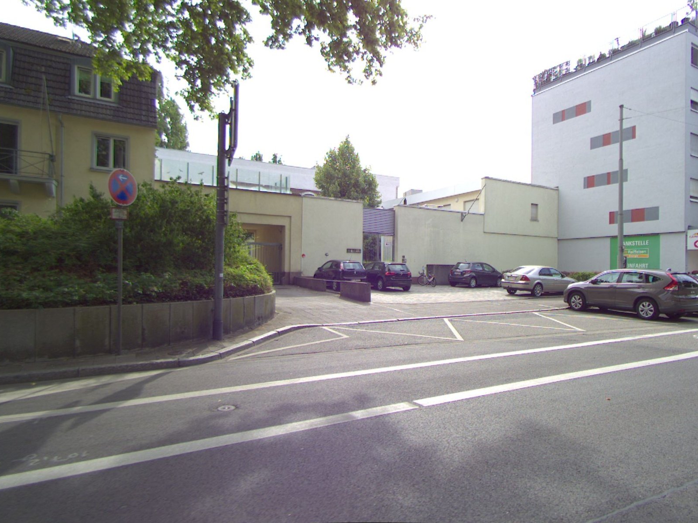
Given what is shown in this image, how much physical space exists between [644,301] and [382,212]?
641 inches

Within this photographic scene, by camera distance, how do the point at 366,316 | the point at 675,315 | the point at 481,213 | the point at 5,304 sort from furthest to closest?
the point at 481,213
the point at 675,315
the point at 366,316
the point at 5,304

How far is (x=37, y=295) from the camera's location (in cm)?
719

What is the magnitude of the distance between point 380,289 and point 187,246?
37.2 feet

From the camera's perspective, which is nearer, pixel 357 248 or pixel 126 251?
pixel 126 251

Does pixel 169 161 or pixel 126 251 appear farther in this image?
pixel 169 161

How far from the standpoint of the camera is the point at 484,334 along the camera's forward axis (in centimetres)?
985

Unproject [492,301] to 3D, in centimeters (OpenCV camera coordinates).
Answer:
(563, 152, 1651)

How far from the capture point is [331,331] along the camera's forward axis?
1013 cm

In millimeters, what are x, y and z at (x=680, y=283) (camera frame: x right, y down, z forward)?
(10631, 678, 13096)

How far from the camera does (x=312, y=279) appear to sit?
2163cm

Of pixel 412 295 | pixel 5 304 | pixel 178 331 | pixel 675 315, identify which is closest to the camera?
pixel 5 304

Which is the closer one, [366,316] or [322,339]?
[322,339]

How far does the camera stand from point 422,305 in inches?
586

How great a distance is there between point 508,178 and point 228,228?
26.6 metres

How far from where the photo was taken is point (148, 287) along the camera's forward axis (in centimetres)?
829

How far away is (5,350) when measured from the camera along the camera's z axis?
688 cm

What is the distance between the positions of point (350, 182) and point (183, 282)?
30.1 metres

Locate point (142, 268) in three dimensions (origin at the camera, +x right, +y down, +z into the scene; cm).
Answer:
(-394, 14, 852)

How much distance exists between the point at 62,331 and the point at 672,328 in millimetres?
13443

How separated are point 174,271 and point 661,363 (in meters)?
9.05

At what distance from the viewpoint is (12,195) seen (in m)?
18.4

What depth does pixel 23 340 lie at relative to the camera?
23.0ft
